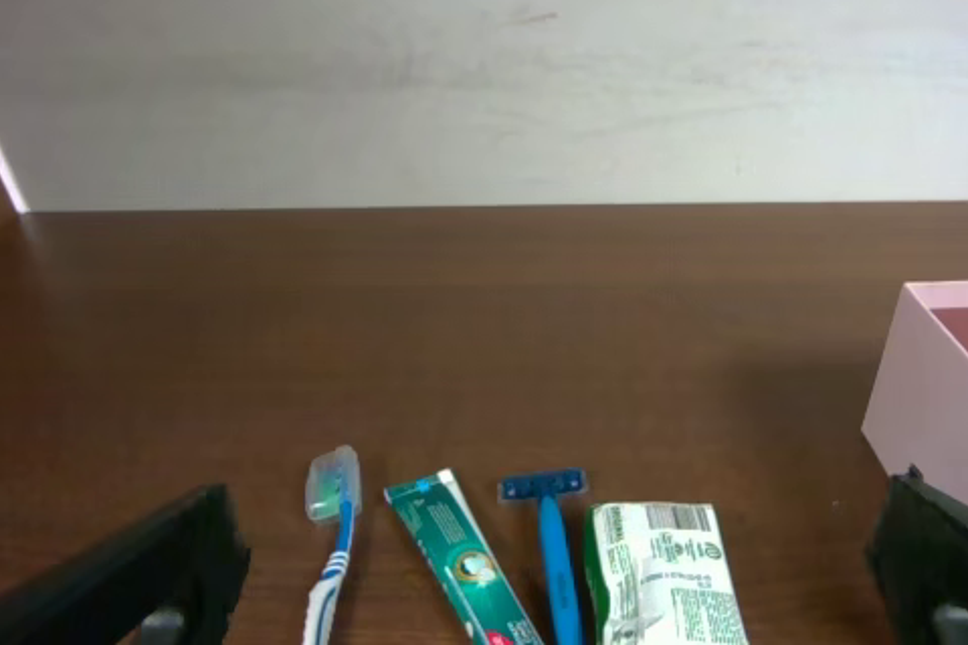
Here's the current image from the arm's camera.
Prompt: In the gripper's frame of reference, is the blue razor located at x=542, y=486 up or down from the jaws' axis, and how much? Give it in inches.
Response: down 6 inches

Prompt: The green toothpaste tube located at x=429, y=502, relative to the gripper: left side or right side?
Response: left

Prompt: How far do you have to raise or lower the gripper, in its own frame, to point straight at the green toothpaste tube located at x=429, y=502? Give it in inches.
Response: down 6 inches

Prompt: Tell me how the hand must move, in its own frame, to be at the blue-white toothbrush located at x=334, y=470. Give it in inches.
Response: left 4 inches, down 6 inches, forward 7 inches

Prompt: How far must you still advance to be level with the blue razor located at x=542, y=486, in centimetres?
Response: 16 centimetres

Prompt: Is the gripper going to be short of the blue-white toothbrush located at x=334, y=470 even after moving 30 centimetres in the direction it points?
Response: no

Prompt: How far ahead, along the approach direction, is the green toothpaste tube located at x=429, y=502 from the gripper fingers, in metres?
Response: 0.16 metres

